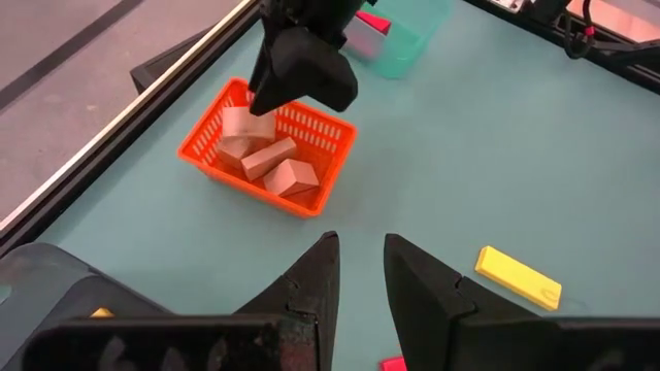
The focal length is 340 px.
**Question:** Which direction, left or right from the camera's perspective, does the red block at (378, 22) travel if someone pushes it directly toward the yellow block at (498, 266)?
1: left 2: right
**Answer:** 2: right

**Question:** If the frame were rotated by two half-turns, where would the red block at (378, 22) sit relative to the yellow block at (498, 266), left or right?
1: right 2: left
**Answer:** 2: left

